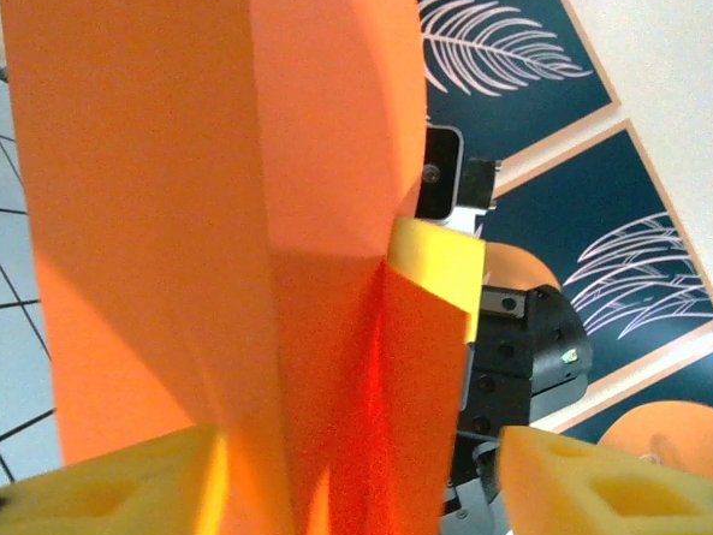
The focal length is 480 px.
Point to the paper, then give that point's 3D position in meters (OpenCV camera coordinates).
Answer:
(212, 225), at (-0.027, -0.008, 0.089)

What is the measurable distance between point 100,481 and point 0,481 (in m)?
0.343

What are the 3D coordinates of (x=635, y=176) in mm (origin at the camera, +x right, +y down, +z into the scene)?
(388, -127, 660)

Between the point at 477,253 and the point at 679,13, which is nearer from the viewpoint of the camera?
the point at 477,253

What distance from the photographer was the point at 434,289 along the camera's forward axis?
0.402ft

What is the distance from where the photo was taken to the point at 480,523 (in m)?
0.253

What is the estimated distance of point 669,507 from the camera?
6.6 cm

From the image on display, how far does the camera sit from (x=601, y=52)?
645 millimetres

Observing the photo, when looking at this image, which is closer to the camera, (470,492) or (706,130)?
(470,492)

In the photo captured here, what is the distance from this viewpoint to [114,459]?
7.4 cm

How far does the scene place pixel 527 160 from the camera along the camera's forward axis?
669 mm

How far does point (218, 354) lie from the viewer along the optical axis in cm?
9.2

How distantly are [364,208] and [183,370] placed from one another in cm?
5.3

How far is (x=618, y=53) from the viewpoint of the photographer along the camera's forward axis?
0.643 metres

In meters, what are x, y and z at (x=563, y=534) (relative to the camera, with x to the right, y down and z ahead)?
(0.030, 0.038, 0.067)

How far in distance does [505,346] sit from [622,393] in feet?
2.004

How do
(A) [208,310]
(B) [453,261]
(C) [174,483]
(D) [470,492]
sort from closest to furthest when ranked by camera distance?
(C) [174,483] → (A) [208,310] → (B) [453,261] → (D) [470,492]

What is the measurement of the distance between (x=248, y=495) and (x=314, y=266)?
1.88 inches
